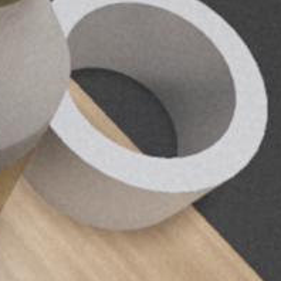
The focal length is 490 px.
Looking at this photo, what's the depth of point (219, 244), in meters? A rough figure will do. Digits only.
0.25
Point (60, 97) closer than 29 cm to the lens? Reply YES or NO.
YES
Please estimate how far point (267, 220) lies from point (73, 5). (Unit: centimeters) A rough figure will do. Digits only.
14
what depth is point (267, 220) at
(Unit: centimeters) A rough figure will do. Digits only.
27
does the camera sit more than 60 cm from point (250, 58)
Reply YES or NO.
NO
